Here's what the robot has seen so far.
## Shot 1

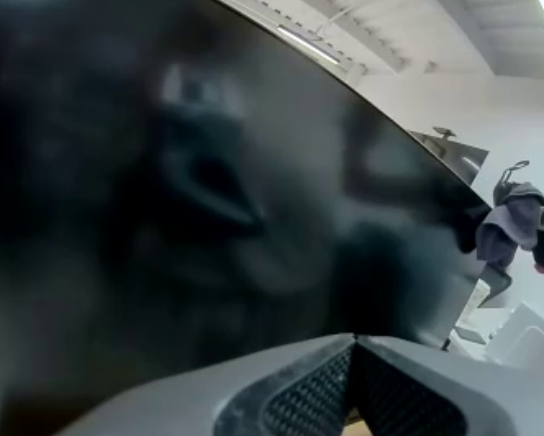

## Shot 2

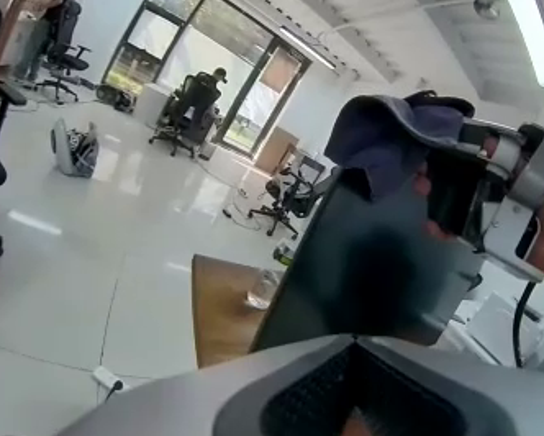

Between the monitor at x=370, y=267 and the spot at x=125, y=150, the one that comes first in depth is the monitor at x=370, y=267.
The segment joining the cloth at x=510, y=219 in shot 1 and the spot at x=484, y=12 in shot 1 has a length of 255.7cm.
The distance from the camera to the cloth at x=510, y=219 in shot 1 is 22.2cm.
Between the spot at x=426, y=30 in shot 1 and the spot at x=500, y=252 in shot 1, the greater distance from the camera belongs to the spot at x=426, y=30 in shot 1.
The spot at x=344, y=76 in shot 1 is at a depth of 456.2cm.
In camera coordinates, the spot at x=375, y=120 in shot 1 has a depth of 15.8cm.
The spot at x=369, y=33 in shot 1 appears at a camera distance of 296.7cm.
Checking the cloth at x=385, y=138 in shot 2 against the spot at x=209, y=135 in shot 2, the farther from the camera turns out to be the spot at x=209, y=135 in shot 2.
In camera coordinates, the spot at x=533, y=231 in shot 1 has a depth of 19.9cm.
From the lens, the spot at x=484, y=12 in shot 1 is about 124.9cm away.
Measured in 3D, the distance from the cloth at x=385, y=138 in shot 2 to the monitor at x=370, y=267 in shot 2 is 17.3cm.
